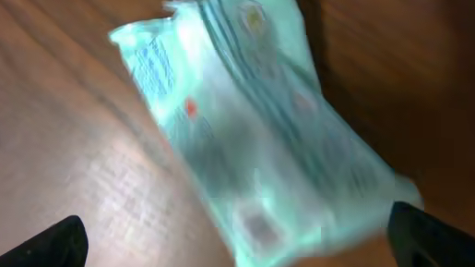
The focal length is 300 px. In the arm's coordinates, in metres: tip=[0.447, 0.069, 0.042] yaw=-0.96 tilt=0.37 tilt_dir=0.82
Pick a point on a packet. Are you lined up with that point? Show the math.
Packet: pixel (299, 188)
Spot straight below the gripper: (236, 199)
Error right in the image: about 0.026 m
Error up in the image: about 0.007 m
Image right, in the arm's axes = (cos(yaw), sin(yaw)) = (cos(-0.96), sin(-0.96)) = (0.574, -0.819)
Image up, in the arm's axes = (-sin(yaw), cos(yaw)) = (0.819, 0.574)
Move = error right * image right + error up * image up = 0.026 * (0.574, -0.819) + 0.007 * (0.819, 0.574) = (0.021, -0.017) m
New position = tip + move = (0.447, 0.069) + (0.021, -0.017) = (0.468, 0.052) m
Distance to move = sqrt(0.021^2 + (-0.017)^2) = 0.027 m
Lined up (within 0.02 m)? 0.027 >= 0.02, so no
